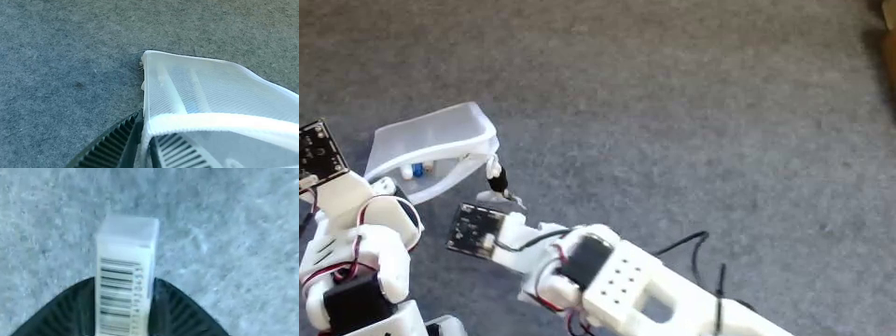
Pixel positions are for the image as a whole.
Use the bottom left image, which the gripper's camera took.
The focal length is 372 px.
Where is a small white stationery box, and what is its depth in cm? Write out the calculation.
Pixel: (128, 266)
Opposite edges: (95, 307), (149, 312)
Apparent size = √((149 - 95)² + (312 - 307)²) = 54 px
Physical size ≈ 1.7 cm
Distance = focal length × physical size / apparent size = 372 × 1.7 / 54 = 11.7 cm
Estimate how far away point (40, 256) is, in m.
0.170
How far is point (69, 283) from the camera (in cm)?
17.2
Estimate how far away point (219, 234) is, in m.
0.180
